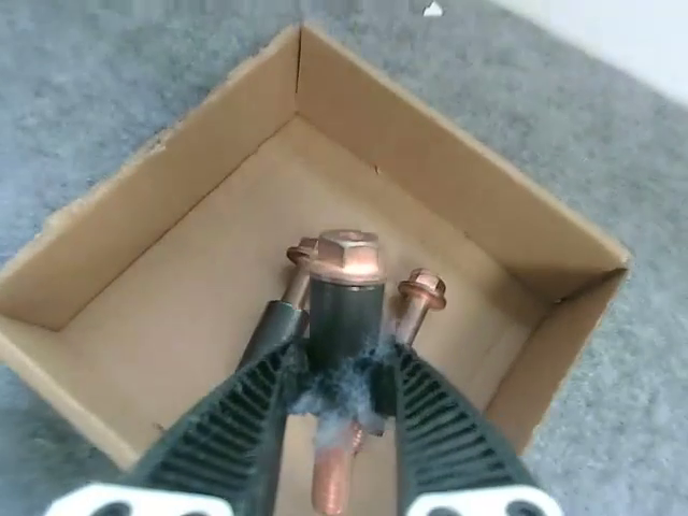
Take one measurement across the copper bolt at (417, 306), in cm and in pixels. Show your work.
Physical size ≈ 1.6 cm
Edges: (404, 306), (442, 308)
Size in the image = √((442 - 404)² + (308 - 306)²) = 38 px
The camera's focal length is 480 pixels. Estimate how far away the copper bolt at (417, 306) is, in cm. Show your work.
Depth = focal length × physical size / size in the image = 480 × 1.6 / 38 = 20.2 cm
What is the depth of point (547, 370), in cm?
16.9
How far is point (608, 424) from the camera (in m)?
0.202
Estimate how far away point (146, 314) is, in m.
0.191
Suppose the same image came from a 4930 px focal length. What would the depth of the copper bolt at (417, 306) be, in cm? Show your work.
Depth = focal length × physical size / size in the image = 4930 × 1.6 / 38 = 207.6 cm
